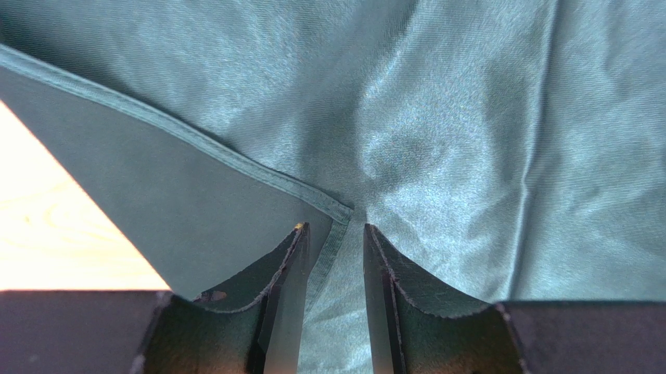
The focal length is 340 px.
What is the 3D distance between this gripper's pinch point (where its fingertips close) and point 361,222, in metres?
0.017

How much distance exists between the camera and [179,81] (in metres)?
0.142

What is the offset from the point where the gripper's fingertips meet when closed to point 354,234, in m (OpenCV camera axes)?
(0.009, 0.002, 0.013)

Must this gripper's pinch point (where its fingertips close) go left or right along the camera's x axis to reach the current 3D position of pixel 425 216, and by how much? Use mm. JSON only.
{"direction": "right", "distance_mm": 42}

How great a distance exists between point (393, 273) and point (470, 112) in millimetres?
84

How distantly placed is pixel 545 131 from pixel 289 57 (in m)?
0.111

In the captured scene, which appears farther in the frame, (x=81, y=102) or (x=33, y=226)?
(x=33, y=226)

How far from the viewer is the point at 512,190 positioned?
5.93 inches

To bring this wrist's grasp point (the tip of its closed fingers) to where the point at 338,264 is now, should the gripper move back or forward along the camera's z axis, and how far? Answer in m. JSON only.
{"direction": "forward", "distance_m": 0.020}

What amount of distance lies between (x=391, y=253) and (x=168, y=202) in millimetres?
112

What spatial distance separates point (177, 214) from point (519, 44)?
6.55 inches

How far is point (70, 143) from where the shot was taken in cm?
14.7

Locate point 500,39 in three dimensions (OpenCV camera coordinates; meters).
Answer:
(0.063, -0.058, 0.129)

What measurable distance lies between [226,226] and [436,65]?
120 mm

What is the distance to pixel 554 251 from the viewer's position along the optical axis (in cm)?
16.0

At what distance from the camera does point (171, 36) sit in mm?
136

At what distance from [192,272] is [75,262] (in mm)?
66

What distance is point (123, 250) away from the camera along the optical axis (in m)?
0.174

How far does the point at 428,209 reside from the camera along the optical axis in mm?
156

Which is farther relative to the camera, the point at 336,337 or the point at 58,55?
the point at 336,337

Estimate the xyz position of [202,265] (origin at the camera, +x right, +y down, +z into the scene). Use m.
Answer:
(-0.068, 0.038, 0.170)

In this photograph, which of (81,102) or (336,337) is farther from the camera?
(336,337)

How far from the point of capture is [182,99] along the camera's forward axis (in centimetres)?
14.4

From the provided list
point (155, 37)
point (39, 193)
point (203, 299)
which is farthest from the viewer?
point (39, 193)

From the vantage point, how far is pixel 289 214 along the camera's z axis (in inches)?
6.33

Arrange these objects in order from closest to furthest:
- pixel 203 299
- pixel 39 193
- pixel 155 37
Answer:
1. pixel 203 299
2. pixel 155 37
3. pixel 39 193

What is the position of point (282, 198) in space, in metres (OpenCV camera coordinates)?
(-0.026, 0.004, 0.158)
